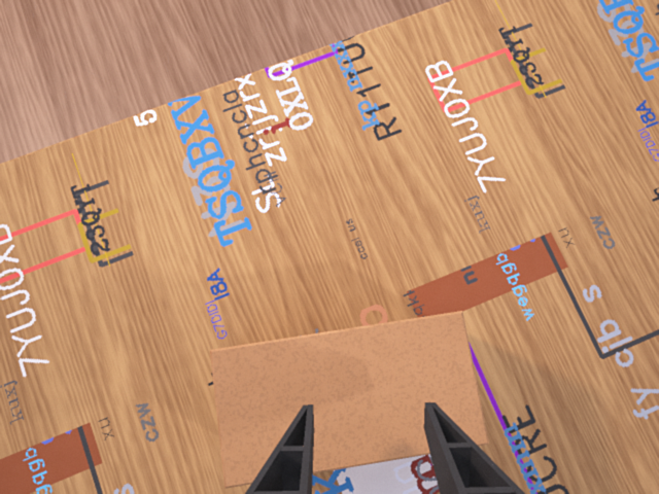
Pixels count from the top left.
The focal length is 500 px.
1. How far is the point at [115, 409] away from the box located at [346, 393]?
a) 0.075m
b) 0.047m
c) 0.121m
d) 0.194m
c
2. The box located at [346, 393] or the point at [636, 117], which one's closer?
a) the box located at [346, 393]
b) the point at [636, 117]
a
3. What's the distance to the point at [462, 42] from the camera position?
a) 0.439m
b) 0.272m
b
